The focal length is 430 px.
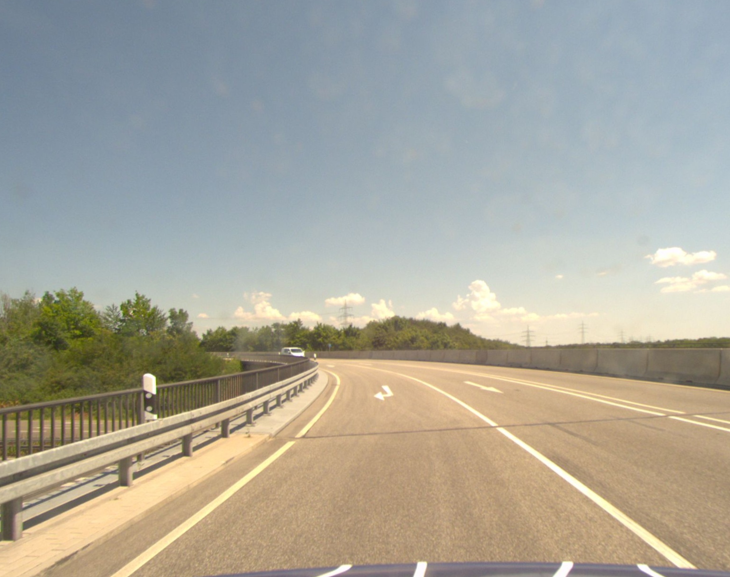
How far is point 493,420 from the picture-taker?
29.3 ft

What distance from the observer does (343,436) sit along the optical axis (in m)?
8.35

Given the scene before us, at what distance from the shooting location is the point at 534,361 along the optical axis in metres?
25.2

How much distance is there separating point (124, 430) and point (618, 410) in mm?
9750

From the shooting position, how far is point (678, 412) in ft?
27.7

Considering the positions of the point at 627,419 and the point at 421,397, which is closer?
the point at 627,419

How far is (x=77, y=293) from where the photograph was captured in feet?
242

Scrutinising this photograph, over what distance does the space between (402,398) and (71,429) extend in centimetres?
1037

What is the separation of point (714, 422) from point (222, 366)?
64.1 metres

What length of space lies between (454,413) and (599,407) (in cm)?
369

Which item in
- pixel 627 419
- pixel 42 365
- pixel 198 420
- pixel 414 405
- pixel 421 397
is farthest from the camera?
pixel 42 365

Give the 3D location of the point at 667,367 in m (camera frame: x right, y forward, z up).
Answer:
(10.99, 13.96, -2.76)

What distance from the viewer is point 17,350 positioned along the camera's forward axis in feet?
206

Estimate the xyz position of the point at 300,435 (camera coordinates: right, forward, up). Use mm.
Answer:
(-1285, 8860, -3035)

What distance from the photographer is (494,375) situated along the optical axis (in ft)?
71.6

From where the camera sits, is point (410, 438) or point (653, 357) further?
point (653, 357)

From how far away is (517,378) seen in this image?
18.9 meters

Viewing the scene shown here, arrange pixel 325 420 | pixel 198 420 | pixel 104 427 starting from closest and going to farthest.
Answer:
pixel 104 427
pixel 198 420
pixel 325 420

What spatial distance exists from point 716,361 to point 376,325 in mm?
63574

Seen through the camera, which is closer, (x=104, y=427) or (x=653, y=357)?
(x=104, y=427)

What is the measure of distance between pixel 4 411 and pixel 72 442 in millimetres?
64568

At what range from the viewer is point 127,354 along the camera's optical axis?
209ft

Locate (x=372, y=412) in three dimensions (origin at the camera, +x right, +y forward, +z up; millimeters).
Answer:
(257, 11445, -3352)
